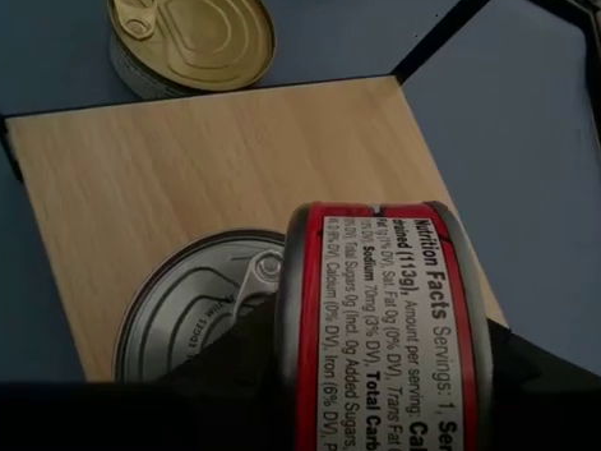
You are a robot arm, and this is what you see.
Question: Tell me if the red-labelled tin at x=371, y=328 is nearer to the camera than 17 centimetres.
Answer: Yes.

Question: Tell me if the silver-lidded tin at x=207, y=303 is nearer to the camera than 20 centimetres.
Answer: Yes.

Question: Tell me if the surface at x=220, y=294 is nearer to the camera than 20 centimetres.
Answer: Yes.

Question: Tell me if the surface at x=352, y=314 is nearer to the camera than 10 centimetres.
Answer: Yes.

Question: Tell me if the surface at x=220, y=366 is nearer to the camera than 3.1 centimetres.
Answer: No.

